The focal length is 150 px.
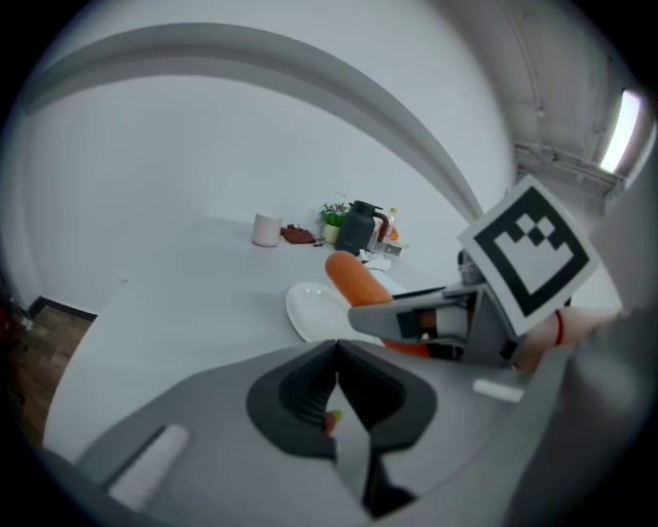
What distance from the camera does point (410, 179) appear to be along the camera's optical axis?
2.748 ft

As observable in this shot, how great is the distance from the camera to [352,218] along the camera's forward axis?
0.556m

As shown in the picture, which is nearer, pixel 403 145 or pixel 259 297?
pixel 259 297

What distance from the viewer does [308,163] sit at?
58.6cm

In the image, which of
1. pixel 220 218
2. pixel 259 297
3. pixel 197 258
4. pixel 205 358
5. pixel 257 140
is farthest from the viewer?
pixel 220 218

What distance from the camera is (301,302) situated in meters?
0.248

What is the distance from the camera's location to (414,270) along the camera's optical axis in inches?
28.70

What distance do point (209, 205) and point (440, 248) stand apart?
5.842 feet

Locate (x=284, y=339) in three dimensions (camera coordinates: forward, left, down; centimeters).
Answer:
(18.6, 6.0, 9.8)

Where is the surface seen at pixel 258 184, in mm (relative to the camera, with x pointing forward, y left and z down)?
(546, 287, -314)

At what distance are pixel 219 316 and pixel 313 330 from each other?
130 millimetres

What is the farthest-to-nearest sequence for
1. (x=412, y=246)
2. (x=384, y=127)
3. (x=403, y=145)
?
(x=412, y=246)
(x=403, y=145)
(x=384, y=127)

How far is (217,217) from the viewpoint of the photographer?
53.1 centimetres

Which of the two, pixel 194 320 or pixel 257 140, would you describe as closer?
pixel 194 320

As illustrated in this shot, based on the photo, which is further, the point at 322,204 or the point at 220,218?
the point at 322,204

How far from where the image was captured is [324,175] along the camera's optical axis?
63.7 centimetres

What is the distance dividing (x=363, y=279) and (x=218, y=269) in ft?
0.893

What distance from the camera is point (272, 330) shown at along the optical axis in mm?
191

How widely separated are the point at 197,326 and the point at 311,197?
638 mm

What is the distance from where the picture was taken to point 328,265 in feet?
0.616

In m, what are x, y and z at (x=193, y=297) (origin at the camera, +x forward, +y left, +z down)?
(0.181, 0.201, 0.050)

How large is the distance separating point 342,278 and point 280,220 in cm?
33.8

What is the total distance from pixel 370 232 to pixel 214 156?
659 mm
